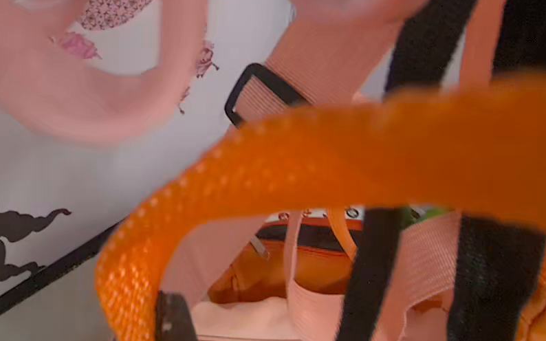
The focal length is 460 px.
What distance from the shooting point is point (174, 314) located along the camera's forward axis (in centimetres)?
9.1

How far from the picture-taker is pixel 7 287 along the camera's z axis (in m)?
0.643

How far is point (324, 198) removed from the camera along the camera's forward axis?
0.073 m

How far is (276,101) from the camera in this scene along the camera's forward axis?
0.192 metres

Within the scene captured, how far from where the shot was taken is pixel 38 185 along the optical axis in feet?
1.962
